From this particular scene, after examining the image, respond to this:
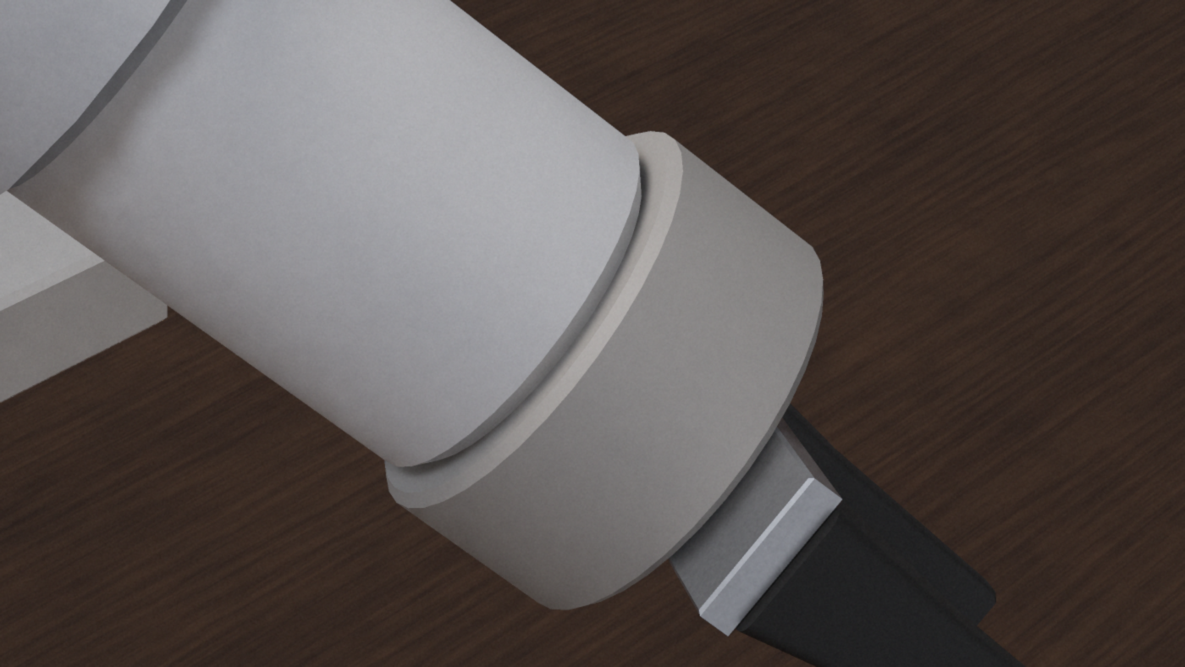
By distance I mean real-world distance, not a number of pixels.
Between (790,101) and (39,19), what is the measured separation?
2.227m

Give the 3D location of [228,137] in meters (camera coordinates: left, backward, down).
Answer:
(0.047, -0.446, -0.025)

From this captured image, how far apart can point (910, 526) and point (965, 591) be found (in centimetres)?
1.5

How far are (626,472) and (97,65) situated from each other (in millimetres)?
92

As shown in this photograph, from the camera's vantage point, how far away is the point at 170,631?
79.50 inches

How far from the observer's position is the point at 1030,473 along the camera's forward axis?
221.9 centimetres

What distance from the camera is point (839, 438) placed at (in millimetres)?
2240

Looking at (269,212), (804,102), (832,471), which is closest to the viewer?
(269,212)

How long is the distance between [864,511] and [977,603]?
0.084 feet

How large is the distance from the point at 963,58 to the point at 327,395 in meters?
2.285

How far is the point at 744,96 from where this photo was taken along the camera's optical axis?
2644mm

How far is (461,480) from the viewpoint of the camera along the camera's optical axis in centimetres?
47.1

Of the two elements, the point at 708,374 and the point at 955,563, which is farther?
the point at 955,563

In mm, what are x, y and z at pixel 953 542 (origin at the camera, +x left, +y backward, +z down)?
(-226, -2147, 131)

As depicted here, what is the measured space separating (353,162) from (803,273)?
71 mm

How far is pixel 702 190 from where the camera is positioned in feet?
1.567

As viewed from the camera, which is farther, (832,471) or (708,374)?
(832,471)

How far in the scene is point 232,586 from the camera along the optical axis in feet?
6.764

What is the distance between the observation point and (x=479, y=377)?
463 mm

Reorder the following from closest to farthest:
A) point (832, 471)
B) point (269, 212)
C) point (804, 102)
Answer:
point (269, 212) → point (832, 471) → point (804, 102)

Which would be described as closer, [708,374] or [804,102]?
[708,374]

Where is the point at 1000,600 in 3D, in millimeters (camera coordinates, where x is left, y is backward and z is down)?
(-249, -2097, 163)

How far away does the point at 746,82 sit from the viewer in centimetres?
266.4
